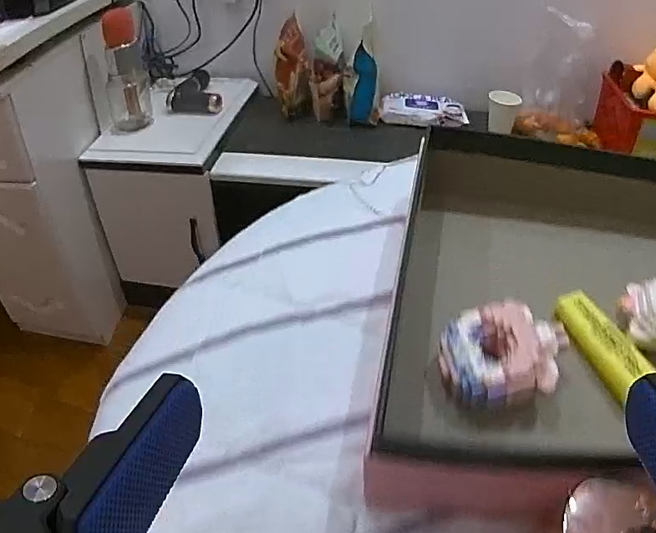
| depth offset the surface at [597, 152] relative to the surface at [428, 528] | 0.119 metres |
| distance between the surface at [360, 110] and the surface at [597, 152] | 0.820 metres |
| sensor-to-surface at [310, 50] distance | 1.088 metres |
| measured depth of the surface at [185, 340] | 0.278 metres |
